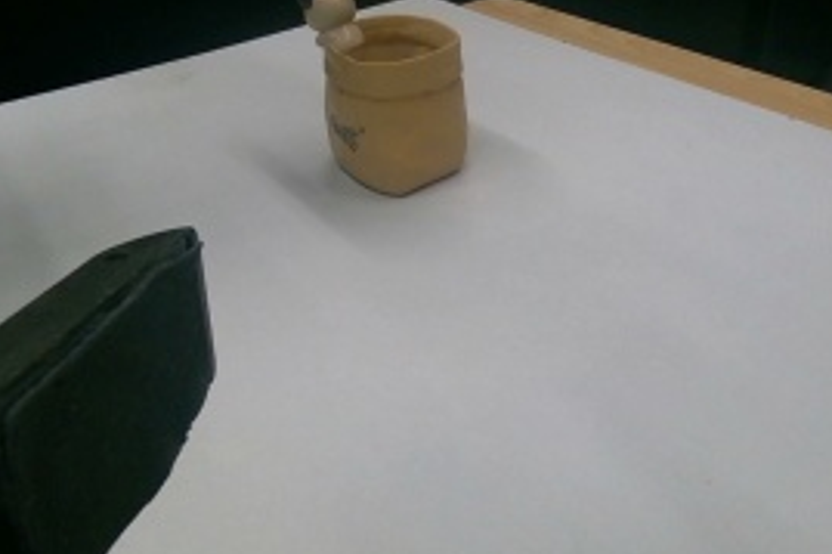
[request] Before I do anything, I need to know how wide the cup seen at (397, 106) is. In centimeters, please.
[reply] 7.3 centimetres
